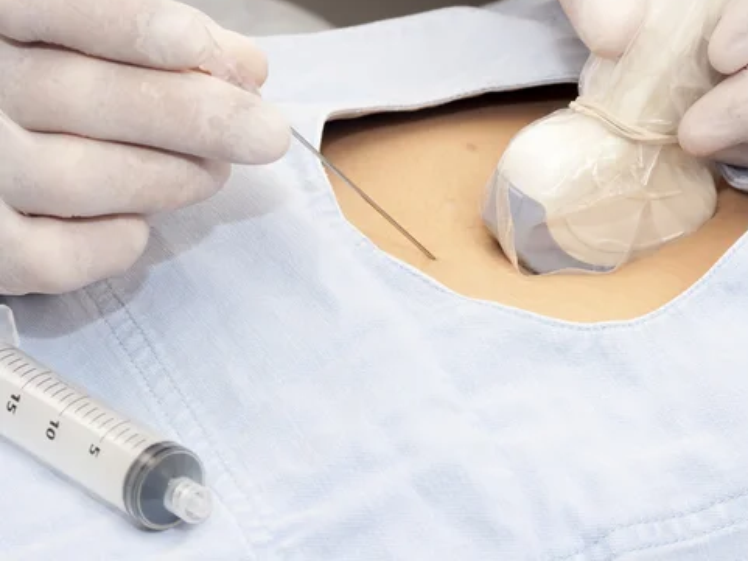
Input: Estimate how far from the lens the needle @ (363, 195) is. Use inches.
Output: About 17.7 in from the camera.
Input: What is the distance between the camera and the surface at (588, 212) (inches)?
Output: Its depth is about 17.4 in.
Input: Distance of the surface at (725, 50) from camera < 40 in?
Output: yes
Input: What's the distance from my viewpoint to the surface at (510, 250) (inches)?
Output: The surface at (510, 250) sits about 17.5 in away.
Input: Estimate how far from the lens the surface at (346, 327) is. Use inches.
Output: Approximately 16.0 in.
